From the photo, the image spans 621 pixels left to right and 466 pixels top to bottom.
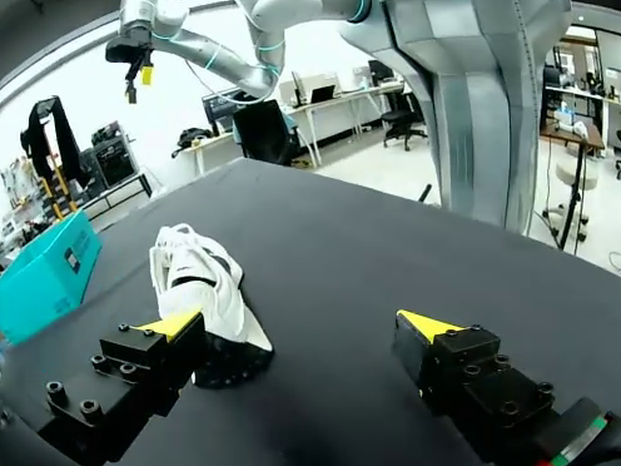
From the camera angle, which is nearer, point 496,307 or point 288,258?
point 496,307

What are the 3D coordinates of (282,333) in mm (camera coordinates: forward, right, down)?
(272, -30, 110)

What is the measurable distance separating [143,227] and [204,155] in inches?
97.72

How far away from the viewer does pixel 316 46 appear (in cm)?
325.3

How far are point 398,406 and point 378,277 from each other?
0.540ft

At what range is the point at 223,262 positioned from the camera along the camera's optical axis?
1.163 ft

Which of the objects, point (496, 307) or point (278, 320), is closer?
point (496, 307)

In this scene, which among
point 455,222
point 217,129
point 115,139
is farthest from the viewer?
point 217,129

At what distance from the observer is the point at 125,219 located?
0.83 metres

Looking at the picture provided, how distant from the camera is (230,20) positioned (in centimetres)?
252.4

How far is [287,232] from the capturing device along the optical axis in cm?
45.8

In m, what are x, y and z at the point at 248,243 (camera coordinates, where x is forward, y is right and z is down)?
(0.458, -0.109, 0.019)

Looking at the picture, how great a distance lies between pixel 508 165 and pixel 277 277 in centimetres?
60.9

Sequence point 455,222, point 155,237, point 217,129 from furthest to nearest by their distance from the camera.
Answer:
point 217,129 → point 155,237 → point 455,222

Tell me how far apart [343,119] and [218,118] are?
1980mm

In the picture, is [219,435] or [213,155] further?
[213,155]

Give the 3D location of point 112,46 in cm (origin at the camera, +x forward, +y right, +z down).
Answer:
(33.8, -42.8, -39.3)

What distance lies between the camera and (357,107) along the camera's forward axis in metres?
3.93

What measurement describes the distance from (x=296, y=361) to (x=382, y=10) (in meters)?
0.70

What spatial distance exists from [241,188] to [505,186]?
0.74 meters

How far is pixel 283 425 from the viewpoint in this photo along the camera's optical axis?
7.12 inches

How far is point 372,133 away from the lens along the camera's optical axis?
4.10 meters

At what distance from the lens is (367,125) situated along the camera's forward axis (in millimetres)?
4195
